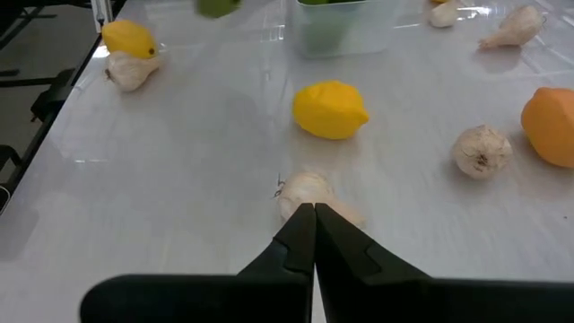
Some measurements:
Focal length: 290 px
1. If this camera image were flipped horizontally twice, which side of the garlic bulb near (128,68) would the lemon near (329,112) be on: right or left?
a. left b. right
b
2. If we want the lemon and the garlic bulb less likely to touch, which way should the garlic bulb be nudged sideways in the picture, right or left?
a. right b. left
b
